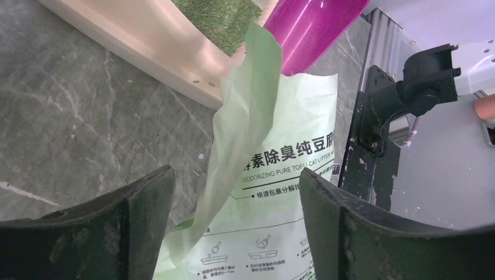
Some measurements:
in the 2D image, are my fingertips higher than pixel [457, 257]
yes

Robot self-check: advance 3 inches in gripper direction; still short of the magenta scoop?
yes

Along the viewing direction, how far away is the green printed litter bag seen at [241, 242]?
8.4 inches

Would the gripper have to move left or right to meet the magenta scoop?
right

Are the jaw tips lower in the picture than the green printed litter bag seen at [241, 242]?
no

